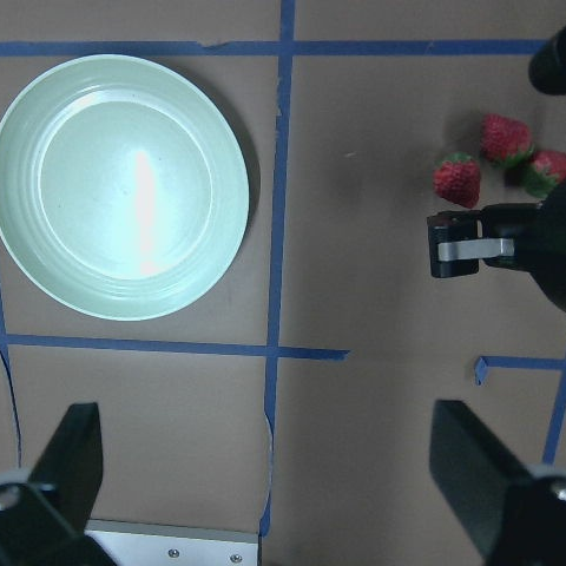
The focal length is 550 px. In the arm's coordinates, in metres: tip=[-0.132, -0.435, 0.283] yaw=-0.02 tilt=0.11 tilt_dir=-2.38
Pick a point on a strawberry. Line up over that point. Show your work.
Strawberry: pixel (458, 173)
Spot straight below the gripper: (276, 227)
Gap right in the image ≈ 0.124 m
Gap up in the image ≈ 0.042 m
Image right, in the arm's axes = (cos(yaw), sin(yaw)) = (cos(-0.02), sin(-0.02)) = (1.000, -0.020)
Image up, in the arm's axes = (-sin(yaw), cos(yaw)) = (0.020, 1.000)
Move = gap right × image right + gap up × image up = 0.124 × (1.000, -0.020) + 0.042 × (0.020, 1.000) = (0.125, 0.040) m
Target = tip + move = (-0.132, -0.435) + (0.125, 0.040) = (-0.007, -0.395) m
Length of the move = √(0.125² + 0.040²) = 0.131 m
Lined up before the move (within 0.02 m)? 0.131 ≥ 0.02, so no
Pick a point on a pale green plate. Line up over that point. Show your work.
Pale green plate: pixel (119, 199)
Spot straight below the gripper: (276, 227)
Gap right in the image ≈ -0.122 m
Gap up in the image ≈ 0.024 m
Image right, in the arm's axes = (cos(yaw), sin(yaw)) = (cos(-0.02), sin(-0.02)) = (1.000, -0.020)
Image up, in the arm's axes = (-sin(yaw), cos(yaw)) = (0.020, 1.000)
Move = gap right × image right + gap up × image up = -0.122 × (1.000, -0.020) + 0.024 × (0.020, 1.000) = (-0.122, 0.026) m
Target = tip + move = (-0.132, -0.435) + (-0.122, 0.026) = (-0.254, -0.409) m
Length of the move = √((-0.122)² + 0.026²) = 0.125 m
Lined up before the move (within 0.02 m)? 0.125 ≥ 0.02, so no
